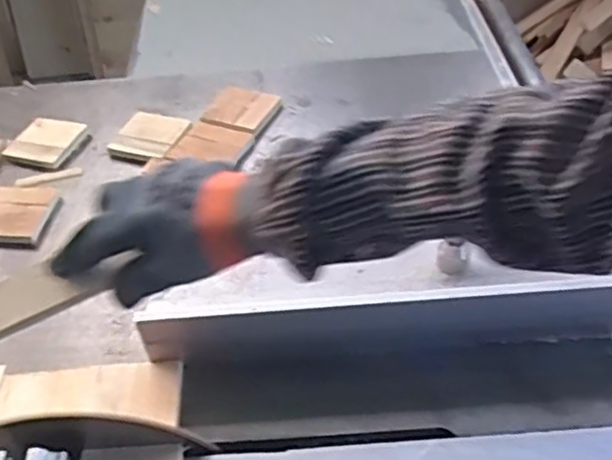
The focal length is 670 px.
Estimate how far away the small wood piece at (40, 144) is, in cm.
94.8
